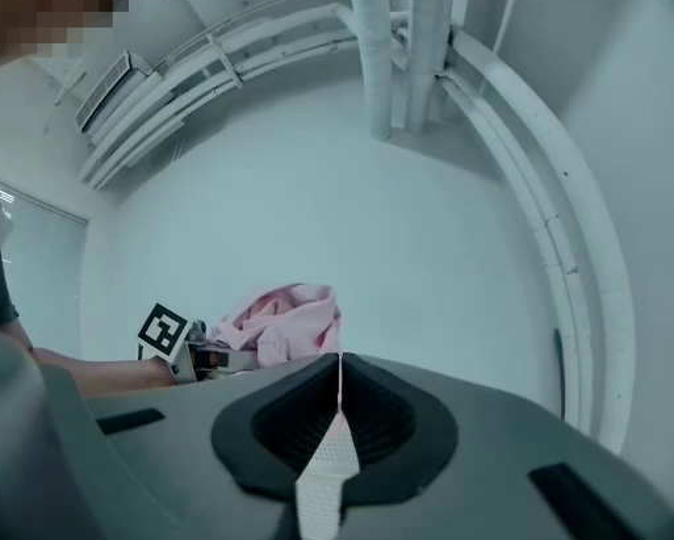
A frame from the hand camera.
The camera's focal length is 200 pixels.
Of pixel x=509, y=209 and pixel x=252, y=141, nearest the camera position is pixel x=509, y=209.
The picture puts pixel x=465, y=306 at a depth of 72.0 cm.
The z-distance from the camera to pixel x=452, y=163 is 82.9 cm.
Subtracting the depth of pixel x=407, y=343 from that of pixel x=264, y=241 gives 19.7 cm.
The picture puts pixel x=417, y=280 at a depth of 77.6 cm.
The direct distance between pixel x=509, y=209 and pixel x=407, y=343 works out to 78.8 cm.
As the crow flies, pixel x=452, y=163 to pixel x=417, y=280 is 63.2 cm.
